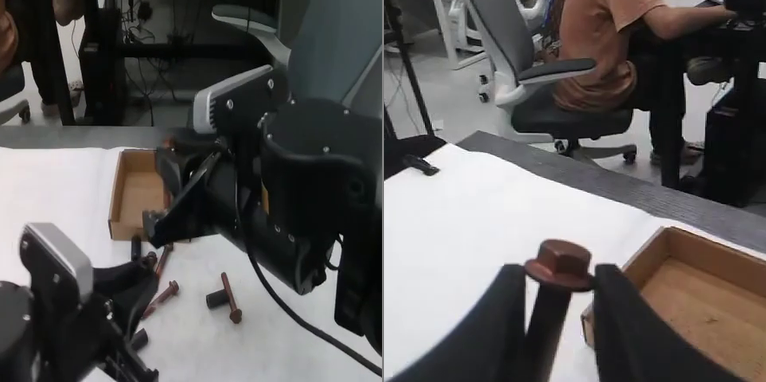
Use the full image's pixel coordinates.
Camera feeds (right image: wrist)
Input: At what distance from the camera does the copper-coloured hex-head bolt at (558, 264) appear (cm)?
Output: Roughly 12.1 centimeters from the viewpoint.
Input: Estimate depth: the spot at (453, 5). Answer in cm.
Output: 265.7 centimeters, roughly.
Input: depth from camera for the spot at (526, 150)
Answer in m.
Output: Approximately 0.736 meters.
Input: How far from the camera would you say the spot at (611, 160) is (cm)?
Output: Close to 207.9 centimeters.
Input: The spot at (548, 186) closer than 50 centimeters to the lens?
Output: Nope.
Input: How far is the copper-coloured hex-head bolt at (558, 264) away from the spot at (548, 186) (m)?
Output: That's roughly 0.512 meters.
